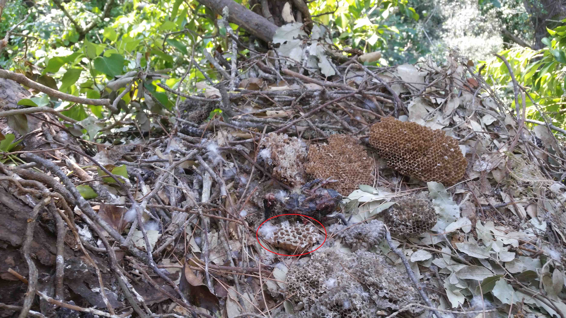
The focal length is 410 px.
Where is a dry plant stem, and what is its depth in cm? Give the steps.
Position in the image: (84, 203)
Edges: (25, 153), (146, 261)
Apparent size = √((146 − 25)² + (261 − 153)²) = 162 px
Real size ≈ 14.3 cm
Depth = focal length × real size ÷ apparent size = 410 × 14.3 ÷ 162 = 36.2 cm
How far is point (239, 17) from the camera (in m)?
0.67
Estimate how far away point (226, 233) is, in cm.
42.2
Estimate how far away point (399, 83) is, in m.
0.59
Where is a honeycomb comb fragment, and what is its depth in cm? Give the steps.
Position in the image: (418, 151)
Edges: (369, 129), (464, 171)
Apparent size = √((464 − 369)² + (171 − 129)²) = 104 px
Real size ≈ 12.3 cm
Depth = focal length × real size ÷ apparent size = 410 × 12.3 ÷ 104 = 48.5 cm
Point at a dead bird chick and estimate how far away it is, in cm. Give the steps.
Position in the image: (304, 201)
Edges: (264, 207), (341, 196)
Apparent size = √((341 − 264)² + (207 − 196)²) = 78 px
Real size ≈ 8.4 cm
Depth = focal length × real size ÷ apparent size = 410 × 8.4 ÷ 78 = 44.2 cm
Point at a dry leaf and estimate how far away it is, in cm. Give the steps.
Position in the image: (197, 289)
Edges: (183, 266), (215, 313)
Apparent size = √((215 − 183)² + (313 − 266)²) = 57 px
Real size ≈ 5.1 cm
Depth = focal length × real size ÷ apparent size = 410 × 5.1 ÷ 57 = 36.7 cm
